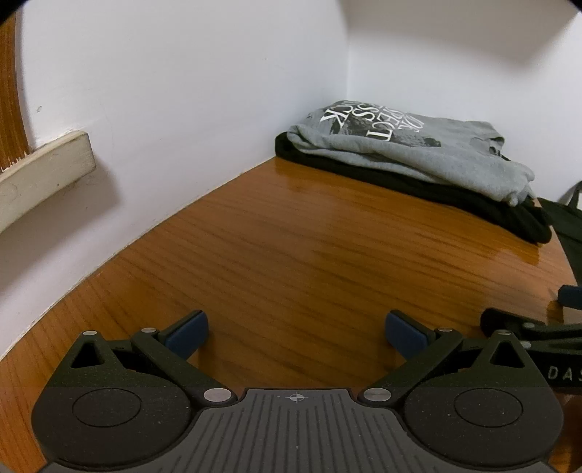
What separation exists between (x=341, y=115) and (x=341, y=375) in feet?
1.23

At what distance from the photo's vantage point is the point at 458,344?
0.08m

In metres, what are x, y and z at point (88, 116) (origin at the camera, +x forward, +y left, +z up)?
(0.142, 0.159, 0.099)

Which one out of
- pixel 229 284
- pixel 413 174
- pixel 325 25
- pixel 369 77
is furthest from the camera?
pixel 369 77

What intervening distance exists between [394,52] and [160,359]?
2.088 feet

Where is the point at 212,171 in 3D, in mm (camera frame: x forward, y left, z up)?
(282, 94, 83)

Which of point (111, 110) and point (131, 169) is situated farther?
point (131, 169)

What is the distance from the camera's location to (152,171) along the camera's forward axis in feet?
0.71

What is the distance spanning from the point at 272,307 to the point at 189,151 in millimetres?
182

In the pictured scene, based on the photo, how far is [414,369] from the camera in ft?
0.23

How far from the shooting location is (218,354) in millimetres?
137

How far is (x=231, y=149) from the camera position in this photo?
29.7cm

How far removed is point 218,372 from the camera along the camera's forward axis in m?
0.13

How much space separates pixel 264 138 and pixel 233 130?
0.07 m

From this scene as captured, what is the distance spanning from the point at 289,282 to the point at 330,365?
2.63 inches

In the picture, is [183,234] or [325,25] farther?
[325,25]

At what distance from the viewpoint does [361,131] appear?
35.8 cm

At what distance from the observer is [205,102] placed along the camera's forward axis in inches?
9.38

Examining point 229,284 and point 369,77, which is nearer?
point 229,284

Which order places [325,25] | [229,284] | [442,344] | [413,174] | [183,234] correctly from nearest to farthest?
1. [442,344]
2. [229,284]
3. [183,234]
4. [413,174]
5. [325,25]

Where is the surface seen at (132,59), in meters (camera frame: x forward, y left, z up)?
(0.151, 0.135, 0.153)

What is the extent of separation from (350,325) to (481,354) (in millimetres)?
91

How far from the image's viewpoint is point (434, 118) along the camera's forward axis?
1.516 ft
